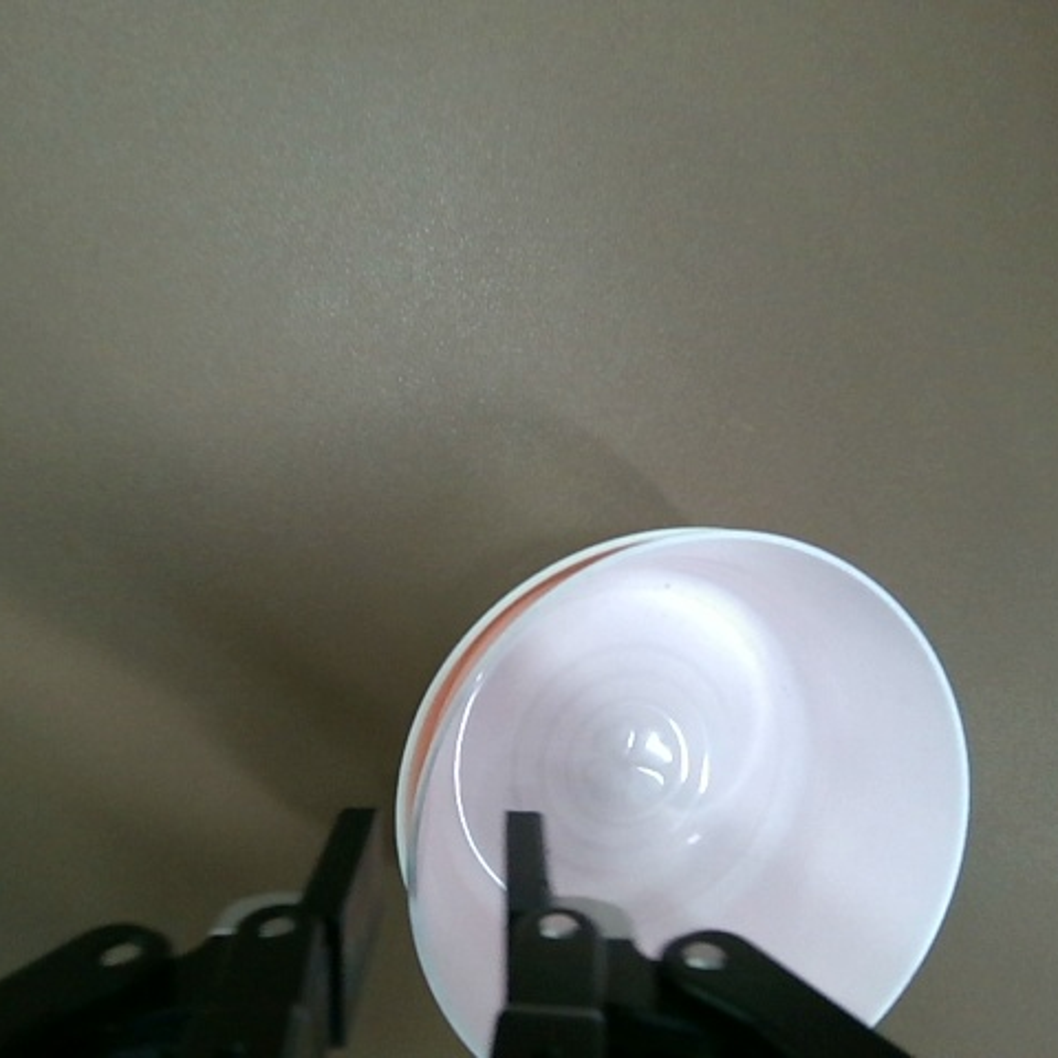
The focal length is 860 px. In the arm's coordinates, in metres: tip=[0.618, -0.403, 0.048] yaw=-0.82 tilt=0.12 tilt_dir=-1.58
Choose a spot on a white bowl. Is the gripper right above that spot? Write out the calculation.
White bowl: at (426, 761)
Going straight down, the gripper lands at: (437, 802)
Error right in the image ≈ -0.002 m
Error up in the image ≈ 0.006 m
Image right, in the arm's axes = (cos(yaw), sin(yaw)) = (cos(-0.82), sin(-0.82)) = (0.682, -0.731)
Image up, in the arm's axes = (-sin(yaw), cos(yaw)) = (0.731, 0.682)
Move = error right * image right + error up * image up = -0.002 * (0.682, -0.731) + 0.006 * (0.731, 0.682) = (0.003, 0.006) m
New position = tip + move = (0.618, -0.403) + (0.003, 0.006) = (0.621, -0.397) m
Length of the move = sqrt(0.003^2 + 0.006^2) = 0.007 m
Lined up (within 0.02 m)? 0.007 < 0.02, so yes
